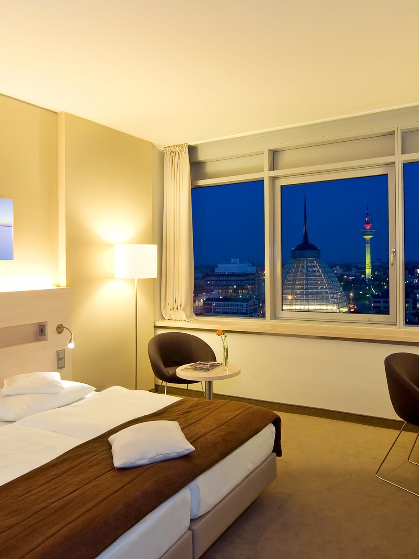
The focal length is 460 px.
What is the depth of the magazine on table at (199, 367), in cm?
400.0
